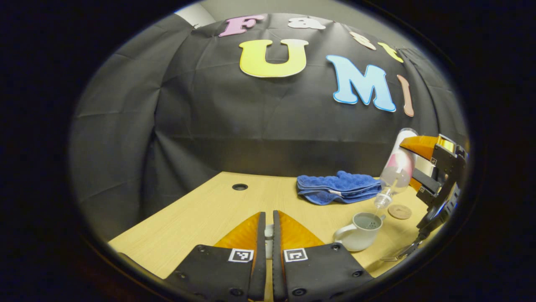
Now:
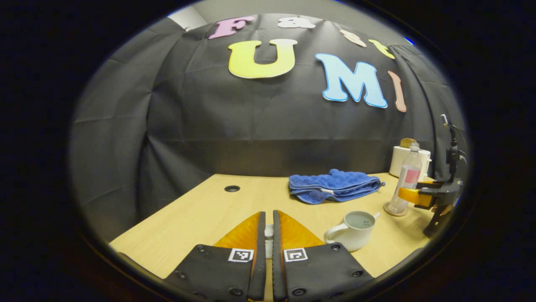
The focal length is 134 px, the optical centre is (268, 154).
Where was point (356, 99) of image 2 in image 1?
[366, 102]
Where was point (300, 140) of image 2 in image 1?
[309, 141]
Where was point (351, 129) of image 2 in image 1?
[360, 131]
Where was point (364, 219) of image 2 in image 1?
[371, 221]
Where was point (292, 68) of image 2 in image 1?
[303, 69]
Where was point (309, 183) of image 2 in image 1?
[317, 184]
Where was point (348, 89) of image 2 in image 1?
[358, 92]
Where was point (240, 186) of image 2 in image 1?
[248, 185]
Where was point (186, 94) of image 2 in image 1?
[196, 91]
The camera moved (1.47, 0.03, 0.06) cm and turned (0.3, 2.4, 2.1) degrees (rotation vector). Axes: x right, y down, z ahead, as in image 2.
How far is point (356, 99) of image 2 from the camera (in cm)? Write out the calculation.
Same point in image 1: (366, 102)
Lens distortion: too large to triangulate
Depth by eye ≈ 47.5 cm
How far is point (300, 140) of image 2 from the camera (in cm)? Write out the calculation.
Same point in image 1: (309, 141)
Lens distortion: small
Corrected for the turn = (309, 141) rotated by (-0.3, -2.4, -2.1) degrees = (302, 140)
Disparity in x = 302 - 300 = 2 px, too small to triangulate
Depth by eye ≈ 54.4 cm
